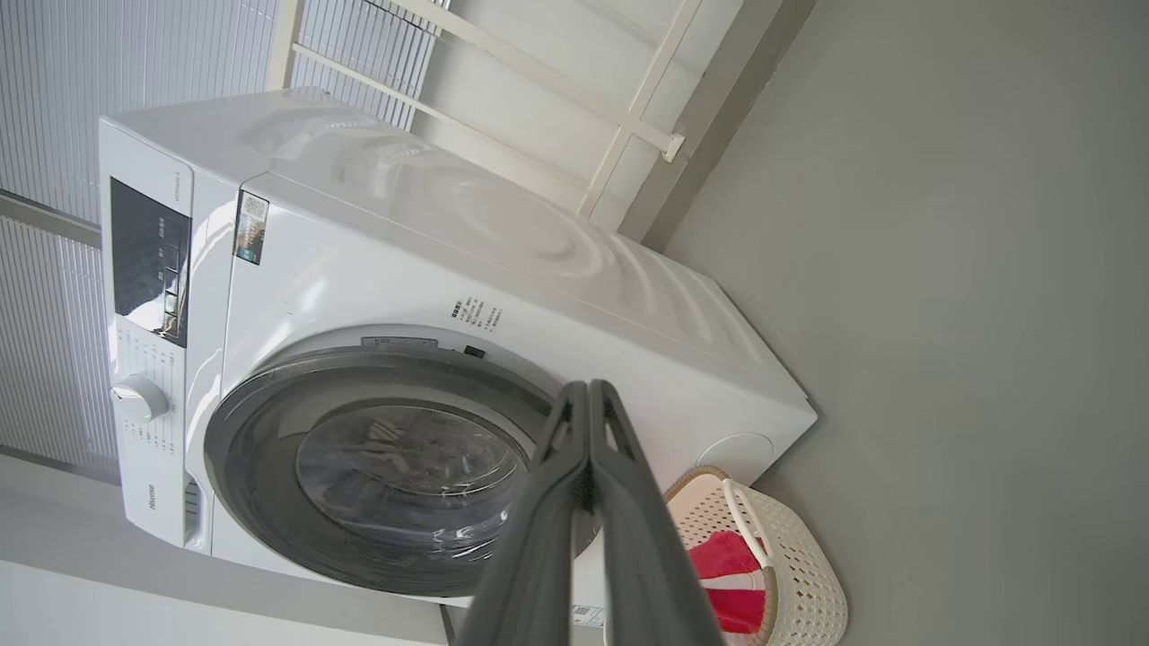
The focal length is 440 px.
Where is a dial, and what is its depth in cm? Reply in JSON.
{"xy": [138, 397], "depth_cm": 47.8}
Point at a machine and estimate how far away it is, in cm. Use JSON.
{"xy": [539, 251], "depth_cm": 59.5}
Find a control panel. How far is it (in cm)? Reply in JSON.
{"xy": [149, 259], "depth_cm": 40.9}
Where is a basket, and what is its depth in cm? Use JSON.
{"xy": [809, 584], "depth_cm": 45.5}
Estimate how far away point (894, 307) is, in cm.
55.9
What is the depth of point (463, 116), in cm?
131.3
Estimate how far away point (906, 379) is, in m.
0.513
